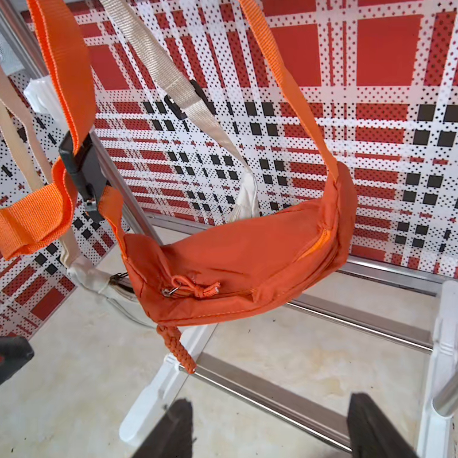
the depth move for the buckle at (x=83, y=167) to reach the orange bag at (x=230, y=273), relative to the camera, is farther
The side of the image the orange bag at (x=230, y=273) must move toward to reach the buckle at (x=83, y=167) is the left.
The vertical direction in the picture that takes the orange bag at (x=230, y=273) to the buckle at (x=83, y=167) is up.
